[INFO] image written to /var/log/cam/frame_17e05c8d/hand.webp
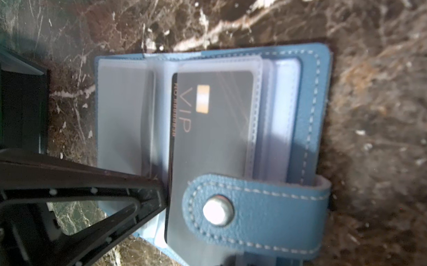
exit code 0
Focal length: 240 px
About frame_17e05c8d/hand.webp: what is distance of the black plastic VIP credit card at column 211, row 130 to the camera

3.9in.

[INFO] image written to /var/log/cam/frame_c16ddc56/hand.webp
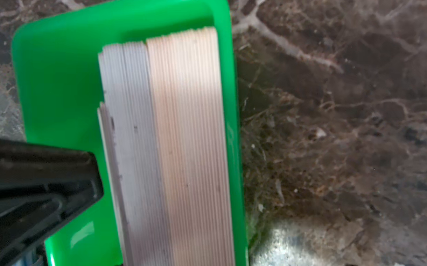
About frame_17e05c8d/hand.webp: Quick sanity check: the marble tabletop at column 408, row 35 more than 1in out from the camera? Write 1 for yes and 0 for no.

1

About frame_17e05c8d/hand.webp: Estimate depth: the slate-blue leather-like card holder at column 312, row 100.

3.0in.

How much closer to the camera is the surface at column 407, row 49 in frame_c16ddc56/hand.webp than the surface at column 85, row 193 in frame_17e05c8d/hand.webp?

1.0in.

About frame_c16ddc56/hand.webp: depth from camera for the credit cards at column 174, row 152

3.3in.

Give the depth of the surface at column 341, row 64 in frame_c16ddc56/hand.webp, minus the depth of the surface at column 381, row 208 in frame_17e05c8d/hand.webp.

1.2in.

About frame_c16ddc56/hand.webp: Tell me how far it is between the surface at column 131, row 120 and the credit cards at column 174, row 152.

0.8in.

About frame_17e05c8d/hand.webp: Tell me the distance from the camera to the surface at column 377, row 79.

2.7in.

